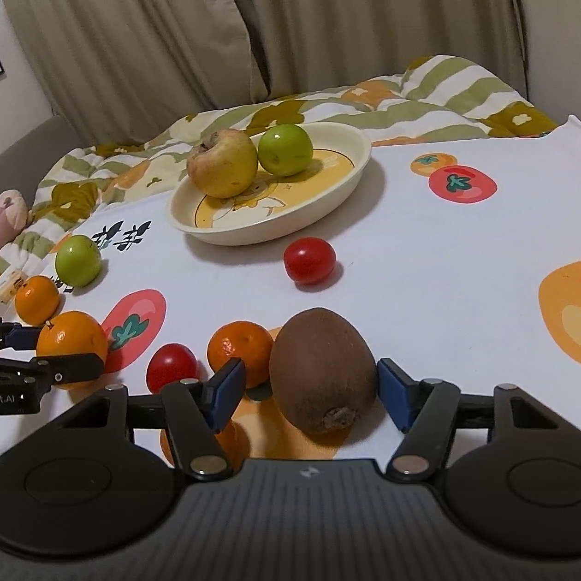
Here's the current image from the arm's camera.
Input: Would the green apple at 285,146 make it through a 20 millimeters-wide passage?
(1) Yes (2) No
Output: (2)
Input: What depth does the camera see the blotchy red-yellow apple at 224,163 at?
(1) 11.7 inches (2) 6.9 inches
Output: (1)
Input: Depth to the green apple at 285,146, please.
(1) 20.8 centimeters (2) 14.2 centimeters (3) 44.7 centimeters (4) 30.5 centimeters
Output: (4)
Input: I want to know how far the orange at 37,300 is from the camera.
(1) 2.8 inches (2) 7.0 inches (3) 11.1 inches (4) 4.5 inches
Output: (3)
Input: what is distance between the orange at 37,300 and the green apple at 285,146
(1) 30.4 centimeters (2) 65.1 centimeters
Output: (1)
